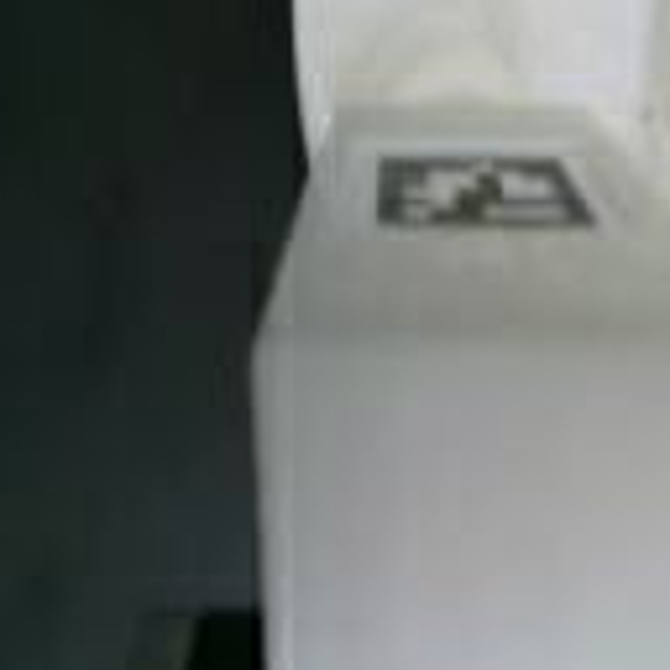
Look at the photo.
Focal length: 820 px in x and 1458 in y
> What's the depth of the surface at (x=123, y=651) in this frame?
around 182 mm
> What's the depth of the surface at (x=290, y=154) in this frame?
around 160 mm
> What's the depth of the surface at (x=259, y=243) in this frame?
around 164 mm
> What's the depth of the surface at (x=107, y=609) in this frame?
around 179 mm
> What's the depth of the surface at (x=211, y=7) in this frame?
around 153 mm
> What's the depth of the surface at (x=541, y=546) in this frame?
around 64 mm
